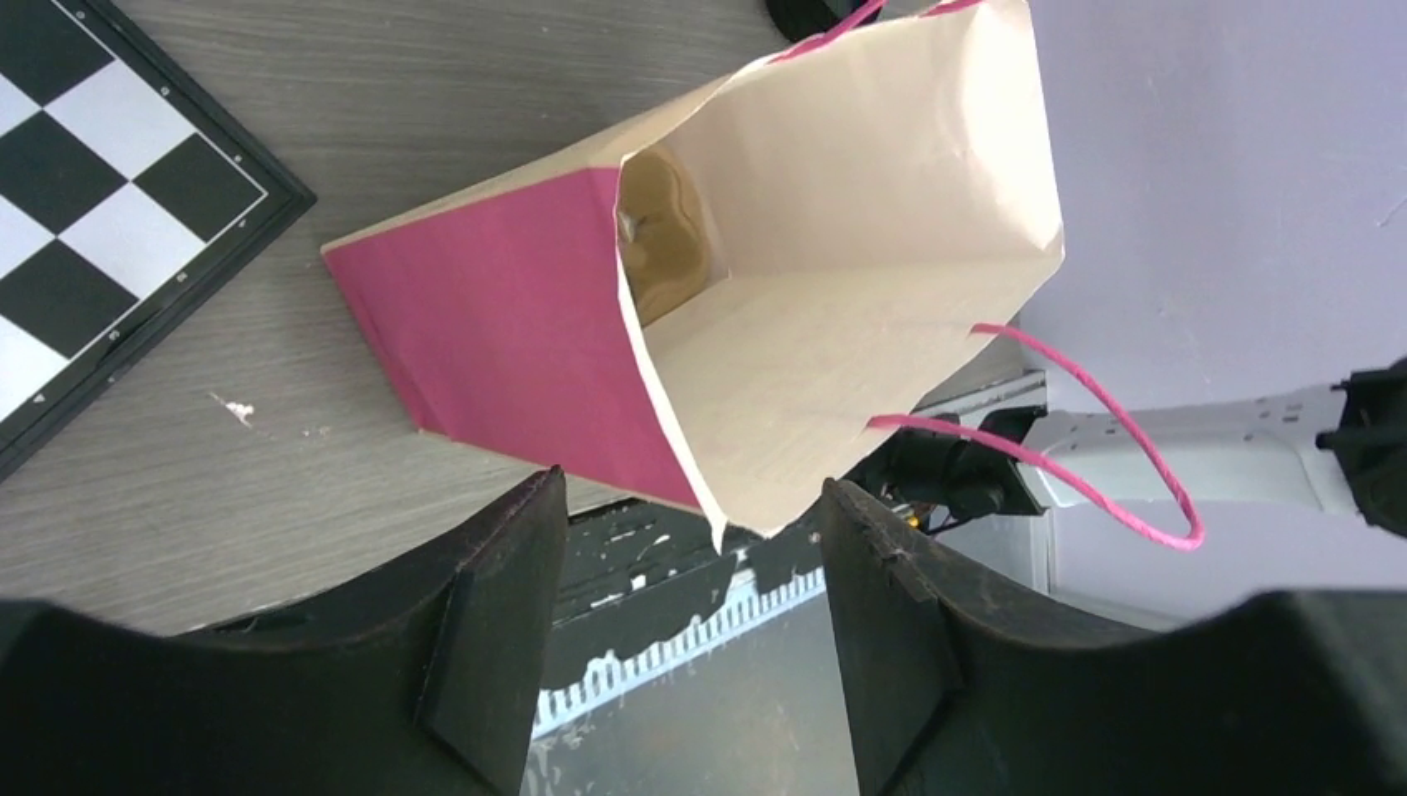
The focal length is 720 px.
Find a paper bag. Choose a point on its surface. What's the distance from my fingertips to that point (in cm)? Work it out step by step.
Where the fingertips would meet: pixel (691, 488), depth: about 14.9 cm
Paper bag: pixel (847, 211), depth: about 37.6 cm
Ahead = object depth - fingertip depth = 37.6 - 14.9 = 22.7 cm
Right of the fingertips: about 7.8 cm
Down from the fingertips: about -11.8 cm
Distance = sqrt(ahead^2 + right^2 + down^2) = sqrt(22.7^2 + 7.8^2 + (-11.8)^2) = 26.7 cm
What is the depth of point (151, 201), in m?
0.304
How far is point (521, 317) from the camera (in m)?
0.228
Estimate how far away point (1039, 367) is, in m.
0.875
